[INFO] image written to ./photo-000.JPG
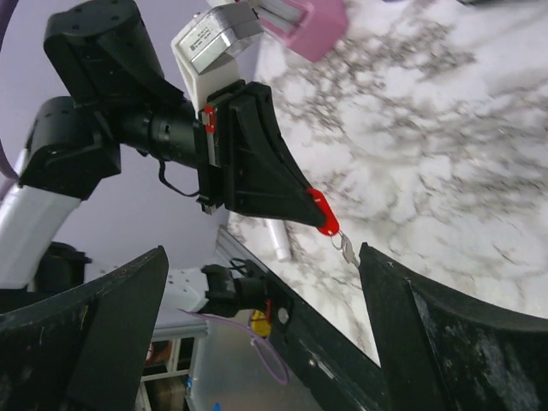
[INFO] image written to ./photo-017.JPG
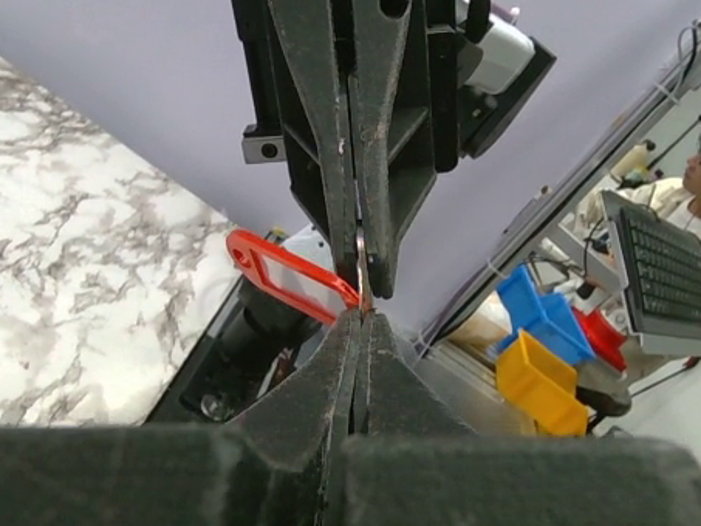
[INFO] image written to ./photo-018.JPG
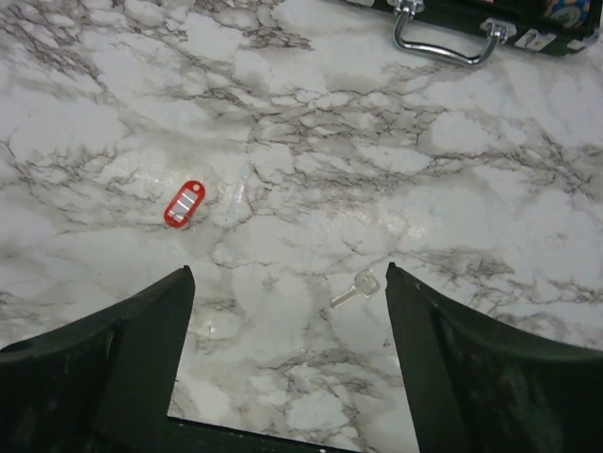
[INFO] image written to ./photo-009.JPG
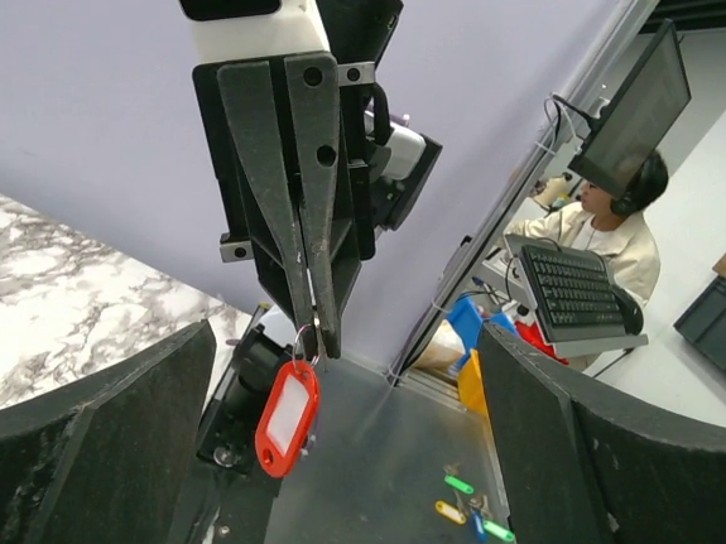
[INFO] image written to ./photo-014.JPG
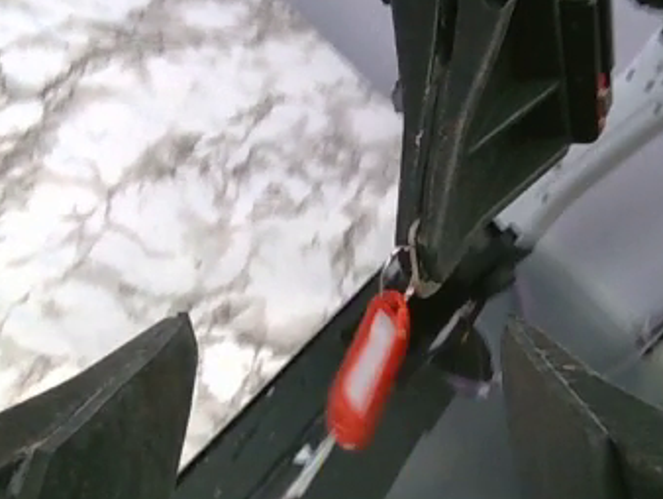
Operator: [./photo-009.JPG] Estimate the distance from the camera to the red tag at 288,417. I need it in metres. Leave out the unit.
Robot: 0.178
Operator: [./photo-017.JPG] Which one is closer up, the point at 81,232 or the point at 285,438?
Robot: point at 285,438
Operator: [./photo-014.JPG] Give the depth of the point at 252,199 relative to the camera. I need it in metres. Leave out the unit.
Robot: 0.719
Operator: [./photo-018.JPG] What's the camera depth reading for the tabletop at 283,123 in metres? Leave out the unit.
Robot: 0.364
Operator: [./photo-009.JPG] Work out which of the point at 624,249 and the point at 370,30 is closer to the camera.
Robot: point at 370,30
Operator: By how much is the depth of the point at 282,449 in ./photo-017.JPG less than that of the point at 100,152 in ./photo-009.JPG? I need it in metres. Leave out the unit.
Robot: 0.793
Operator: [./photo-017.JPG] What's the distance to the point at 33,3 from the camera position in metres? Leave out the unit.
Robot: 0.850
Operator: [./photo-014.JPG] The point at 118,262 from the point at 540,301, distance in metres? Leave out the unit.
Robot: 0.491
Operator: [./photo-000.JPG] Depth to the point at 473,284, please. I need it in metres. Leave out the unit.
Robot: 0.339
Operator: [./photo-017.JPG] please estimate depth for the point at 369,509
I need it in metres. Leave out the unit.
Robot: 0.032
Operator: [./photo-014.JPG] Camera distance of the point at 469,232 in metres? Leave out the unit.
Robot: 0.226
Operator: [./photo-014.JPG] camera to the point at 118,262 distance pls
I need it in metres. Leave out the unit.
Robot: 0.596
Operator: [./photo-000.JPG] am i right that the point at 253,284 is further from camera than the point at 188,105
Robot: yes
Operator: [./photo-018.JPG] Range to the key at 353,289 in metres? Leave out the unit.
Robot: 0.365
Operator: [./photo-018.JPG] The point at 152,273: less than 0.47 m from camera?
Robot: yes
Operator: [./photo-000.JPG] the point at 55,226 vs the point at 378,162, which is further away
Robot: point at 378,162
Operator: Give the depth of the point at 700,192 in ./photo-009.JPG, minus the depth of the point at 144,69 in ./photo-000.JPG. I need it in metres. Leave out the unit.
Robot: 2.617
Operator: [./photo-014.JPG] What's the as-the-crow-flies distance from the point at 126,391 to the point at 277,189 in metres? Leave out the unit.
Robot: 0.640
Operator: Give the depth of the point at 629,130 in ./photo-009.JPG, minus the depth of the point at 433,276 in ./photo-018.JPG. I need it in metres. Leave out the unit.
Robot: 0.337
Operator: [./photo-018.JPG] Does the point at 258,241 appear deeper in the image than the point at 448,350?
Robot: yes
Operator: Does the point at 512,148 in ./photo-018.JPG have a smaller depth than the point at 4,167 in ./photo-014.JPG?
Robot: yes
